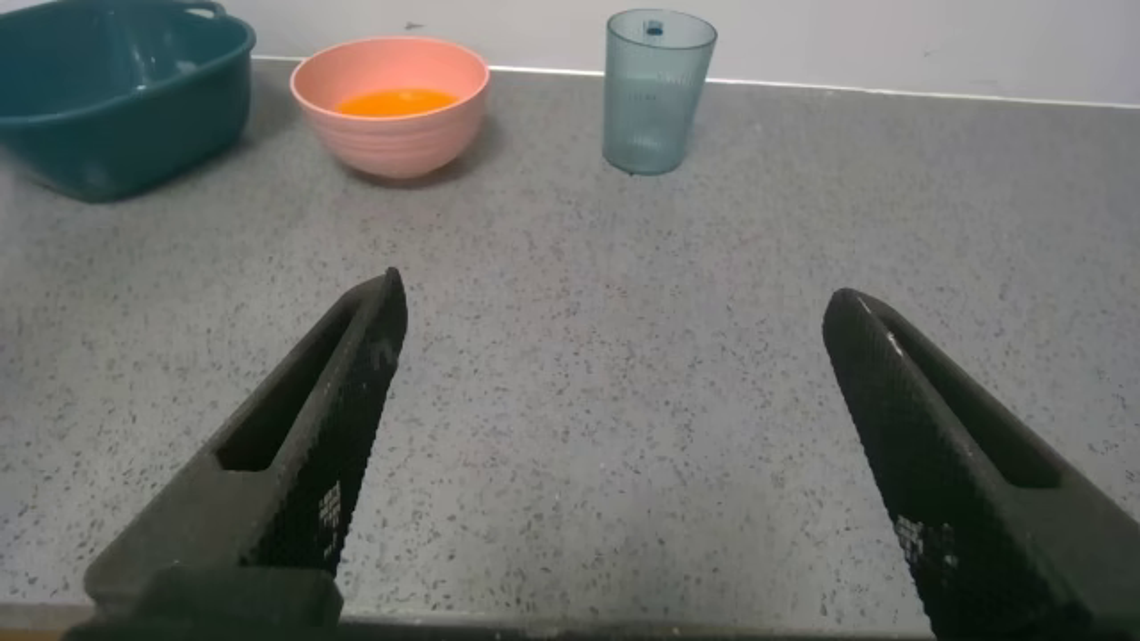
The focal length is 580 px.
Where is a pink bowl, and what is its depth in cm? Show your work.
Position in the image: (394, 148)
Edge pixels: (301, 107), (483, 107)
Size in the image = 483 - 301 = 182 px
Real size ≈ 12.7 cm
Depth = focal length · real size / size in the image = 580 · 12.7 / 182 = 40.5 cm
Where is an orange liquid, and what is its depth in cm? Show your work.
Position in the image: (389, 104)
Edge pixels: (337, 108), (454, 97)
Size in the image = √((454 - 337)² + (108 - 97)²) = 118 px
Real size ≈ 9.8 cm
Depth = focal length · real size / size in the image = 580 · 9.8 / 118 = 48.2 cm
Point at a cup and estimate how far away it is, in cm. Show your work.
Position in the image: (643, 56)
Edge pixels: (604, 89), (699, 94)
Size in the image = √((699 - 604)² + (94 - 89)²) = 95 px
Real size ≈ 7.3 cm
Depth = focal length · real size / size in the image = 580 · 7.3 / 95 = 44.6 cm
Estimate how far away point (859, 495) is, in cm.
28.8
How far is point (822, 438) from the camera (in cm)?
31.1
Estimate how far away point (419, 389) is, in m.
0.324
